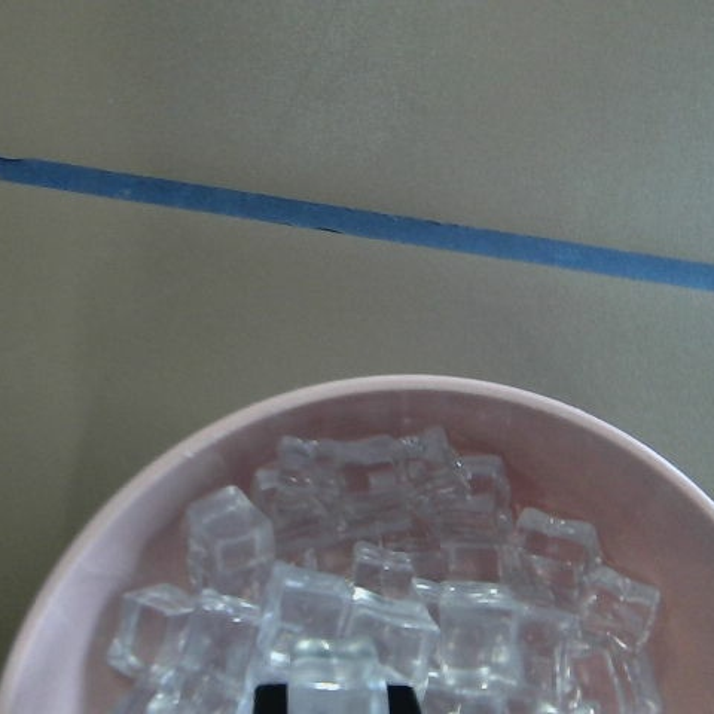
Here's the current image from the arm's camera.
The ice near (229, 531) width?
27 mm.
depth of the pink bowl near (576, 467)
190 mm.
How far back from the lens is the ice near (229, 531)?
214 mm.
